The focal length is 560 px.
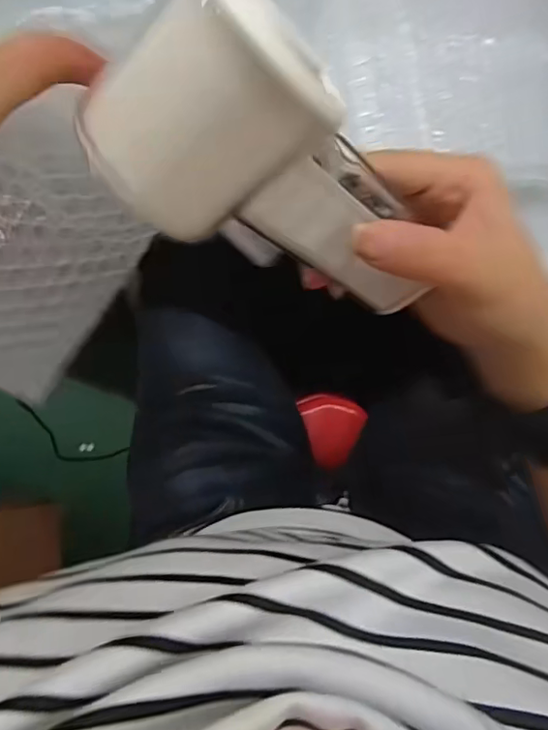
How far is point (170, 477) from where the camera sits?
0.467 m

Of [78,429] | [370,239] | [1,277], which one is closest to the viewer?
[370,239]

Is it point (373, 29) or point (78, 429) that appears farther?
point (78, 429)

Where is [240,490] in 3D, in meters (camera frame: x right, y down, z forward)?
(-0.029, 0.098, 0.457)

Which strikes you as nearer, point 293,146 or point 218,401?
point 293,146

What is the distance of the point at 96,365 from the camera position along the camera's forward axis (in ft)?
3.324

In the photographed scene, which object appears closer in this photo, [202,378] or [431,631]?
[431,631]

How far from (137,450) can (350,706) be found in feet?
1.214

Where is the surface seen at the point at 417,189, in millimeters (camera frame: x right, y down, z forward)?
(55, -69, 218)

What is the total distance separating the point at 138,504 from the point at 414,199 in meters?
0.385

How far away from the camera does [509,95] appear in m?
0.322

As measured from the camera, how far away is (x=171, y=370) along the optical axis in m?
0.521

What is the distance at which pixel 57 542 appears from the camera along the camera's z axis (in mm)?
733

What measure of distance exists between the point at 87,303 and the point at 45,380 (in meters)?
0.044

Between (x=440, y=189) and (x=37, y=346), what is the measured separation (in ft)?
0.612

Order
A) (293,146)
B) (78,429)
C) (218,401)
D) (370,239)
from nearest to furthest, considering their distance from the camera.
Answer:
1. (293,146)
2. (370,239)
3. (218,401)
4. (78,429)

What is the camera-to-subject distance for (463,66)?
31.8 centimetres

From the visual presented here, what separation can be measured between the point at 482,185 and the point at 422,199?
0.022m

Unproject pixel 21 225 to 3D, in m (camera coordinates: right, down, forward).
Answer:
(-0.102, -0.056, 0.210)

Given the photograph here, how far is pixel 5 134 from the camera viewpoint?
0.640 ft

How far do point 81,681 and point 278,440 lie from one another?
35.1cm

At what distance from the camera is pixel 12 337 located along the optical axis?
0.236 meters

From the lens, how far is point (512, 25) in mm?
330
